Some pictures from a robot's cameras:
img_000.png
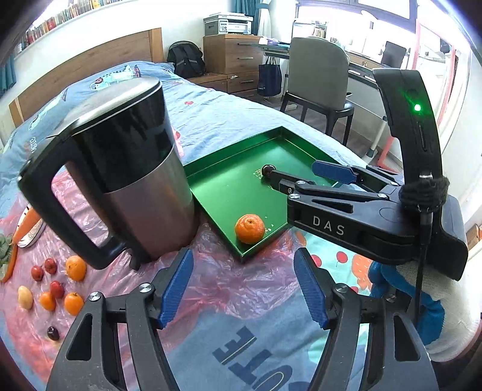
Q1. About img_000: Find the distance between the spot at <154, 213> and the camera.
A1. 201 millimetres

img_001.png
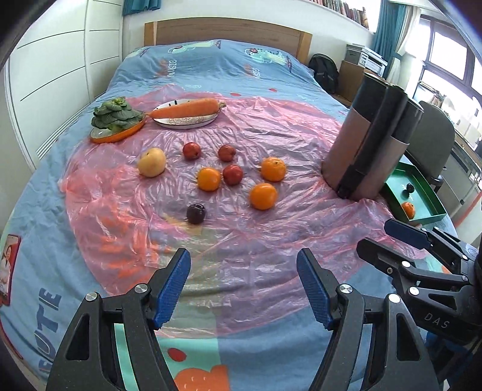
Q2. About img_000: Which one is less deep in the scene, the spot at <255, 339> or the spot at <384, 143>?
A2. the spot at <255, 339>

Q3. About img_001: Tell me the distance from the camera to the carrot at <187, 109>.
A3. 415 millimetres

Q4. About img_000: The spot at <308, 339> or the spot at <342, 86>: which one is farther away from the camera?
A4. the spot at <342, 86>

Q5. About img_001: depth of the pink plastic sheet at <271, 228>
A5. 250 millimetres

